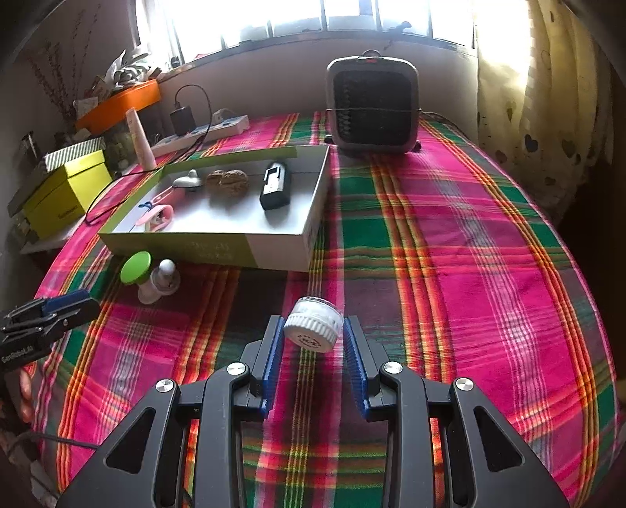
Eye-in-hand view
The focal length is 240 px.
**Which is more close to camera, the small white ribbed jar at (x=313, y=325) or the pink-and-green plaid tablecloth at (x=450, y=242)? Reply in plain English.**
In the depth comparison of the small white ribbed jar at (x=313, y=325) and the pink-and-green plaid tablecloth at (x=450, y=242), the closer one is the small white ribbed jar.

**I'd like to know the width of the small white ribbed jar at (x=313, y=325). (in millimeters) Reply in plain English.**
A gripper closing on the small white ribbed jar at (x=313, y=325) needs an opening of about 25 millimetres.

**What distance is the shallow green-and-white cardboard tray at (x=274, y=250) from the camera at? (in millimeters) Reply in plain English.**
From where the picture was taken, the shallow green-and-white cardboard tray at (x=274, y=250) is about 156 millimetres away.

